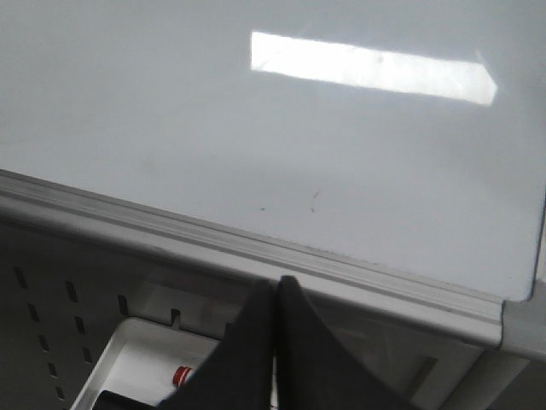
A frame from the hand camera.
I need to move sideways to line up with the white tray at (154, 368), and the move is 8.6 cm to the left.
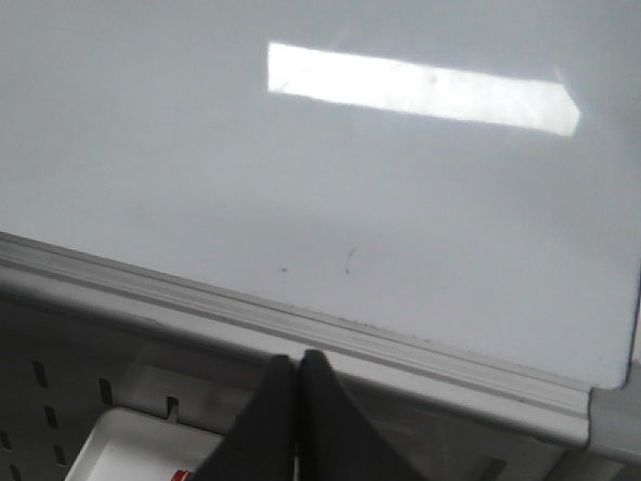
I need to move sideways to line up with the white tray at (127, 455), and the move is 9.6 cm to the left.
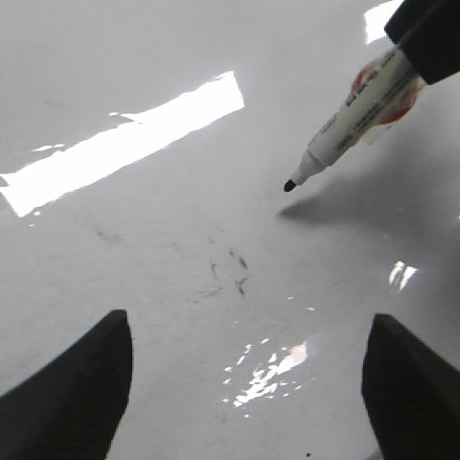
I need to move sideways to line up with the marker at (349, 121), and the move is 4.5 cm to the right.
